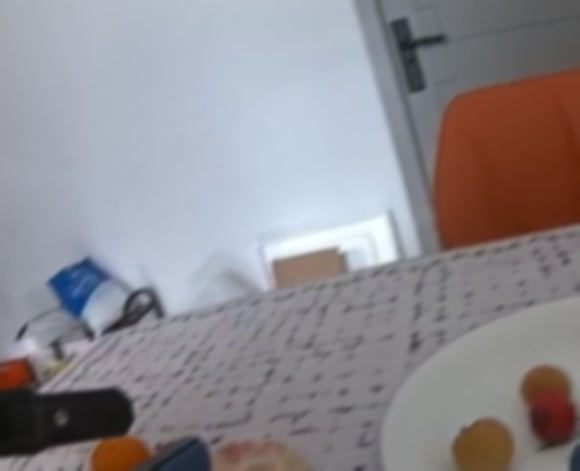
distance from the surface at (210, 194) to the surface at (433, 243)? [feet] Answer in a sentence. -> The segment joining the surface at (210, 194) and the surface at (433, 243) has a length of 2.6 ft.
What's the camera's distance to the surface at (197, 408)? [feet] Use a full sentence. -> The distance from the camera to the surface at (197, 408) comes out to 1.3 ft.
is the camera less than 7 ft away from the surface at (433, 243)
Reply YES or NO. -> YES
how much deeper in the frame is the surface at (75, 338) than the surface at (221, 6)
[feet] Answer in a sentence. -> The surface at (75, 338) sits deeper in the scene than the surface at (221, 6), by 1.1 ft.
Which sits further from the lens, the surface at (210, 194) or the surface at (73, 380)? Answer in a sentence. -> Between the surface at (73, 380) and the surface at (210, 194), the one lying at greater depth is the surface at (210, 194).
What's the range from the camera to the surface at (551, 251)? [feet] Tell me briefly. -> The surface at (551, 251) sits 1.6 ft from the camera.
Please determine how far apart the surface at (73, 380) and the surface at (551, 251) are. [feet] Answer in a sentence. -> A string stretched from the surface at (73, 380) to the surface at (551, 251) would measure 1.7 ft.
